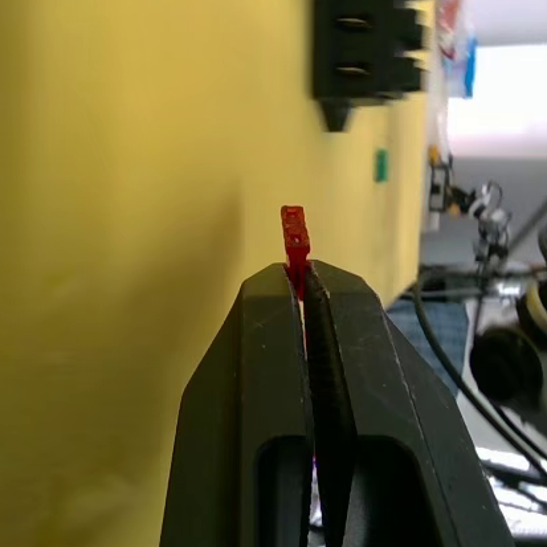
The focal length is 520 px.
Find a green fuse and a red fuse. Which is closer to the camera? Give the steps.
Green fuse: pixel (382, 156), depth: about 30.2 cm
Red fuse: pixel (296, 240), depth: about 9.3 cm
Depths: 9.3 < 30.2
Closer to the camera: red fuse
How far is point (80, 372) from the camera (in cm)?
8.0
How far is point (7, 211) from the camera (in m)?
0.067
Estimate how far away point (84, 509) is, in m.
0.082
